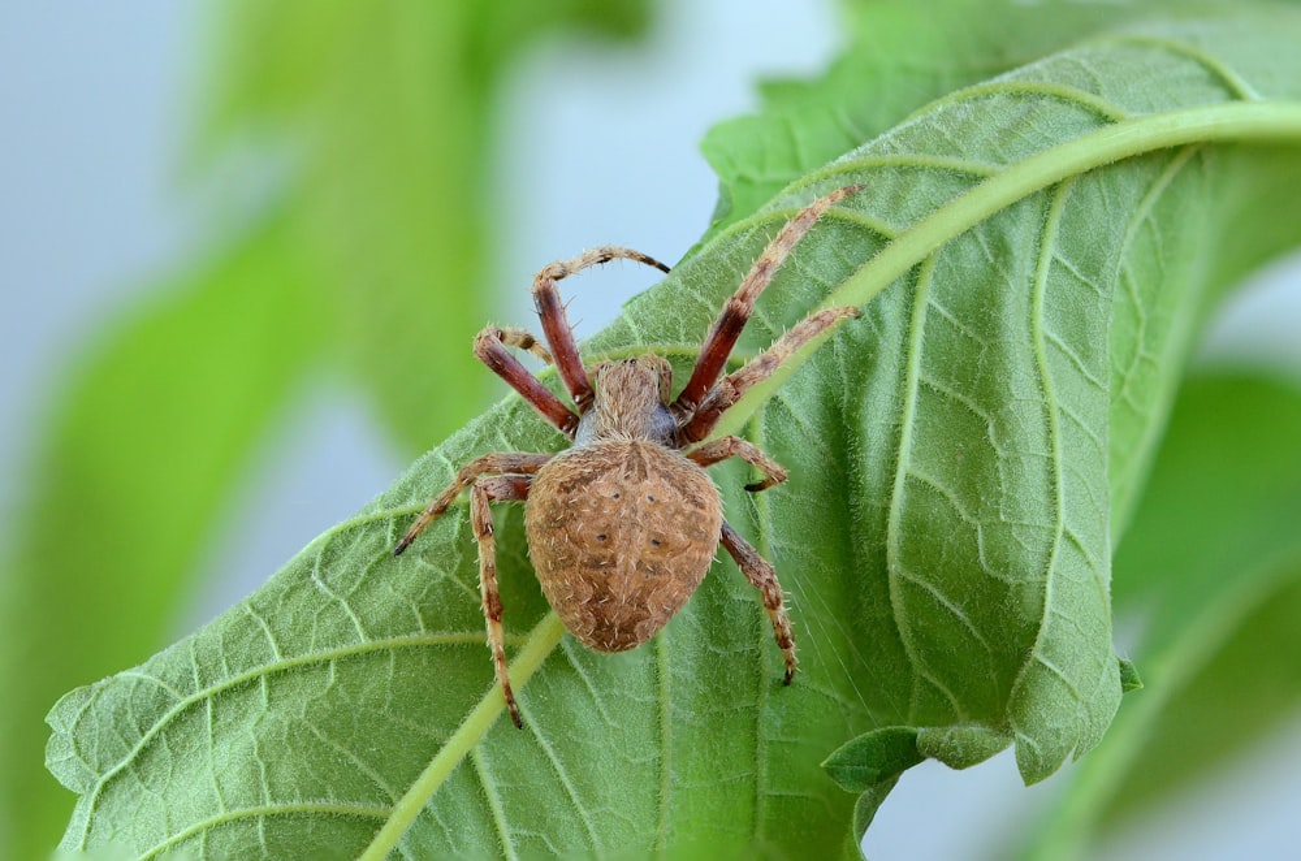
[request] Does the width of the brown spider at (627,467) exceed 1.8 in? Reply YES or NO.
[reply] NO
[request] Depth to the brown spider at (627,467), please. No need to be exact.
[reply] 3 in, roughly.
